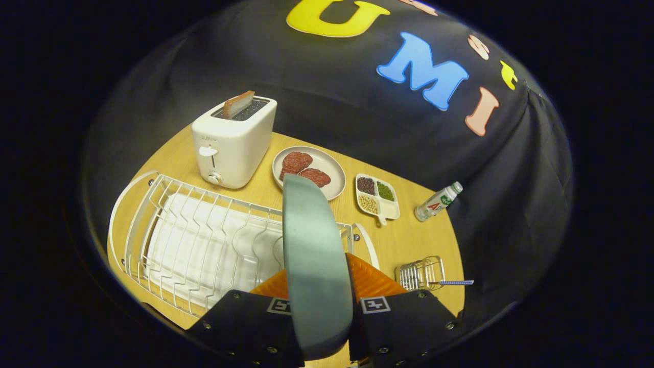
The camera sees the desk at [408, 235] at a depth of 0.440 m.
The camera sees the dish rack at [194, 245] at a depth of 0.208 m.
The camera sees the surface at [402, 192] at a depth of 0.589 m.
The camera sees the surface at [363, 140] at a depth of 0.657 m.
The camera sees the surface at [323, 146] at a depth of 0.675 m.
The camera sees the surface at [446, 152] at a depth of 0.663 m.
